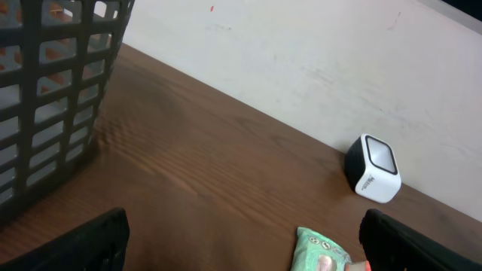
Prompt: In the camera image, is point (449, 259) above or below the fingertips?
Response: below

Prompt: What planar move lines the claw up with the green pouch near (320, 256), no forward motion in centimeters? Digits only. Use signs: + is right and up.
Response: (9.1, -17.9)

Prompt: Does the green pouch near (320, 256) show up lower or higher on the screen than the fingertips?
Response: lower

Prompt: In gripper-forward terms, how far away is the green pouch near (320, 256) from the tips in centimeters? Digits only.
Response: 12.2

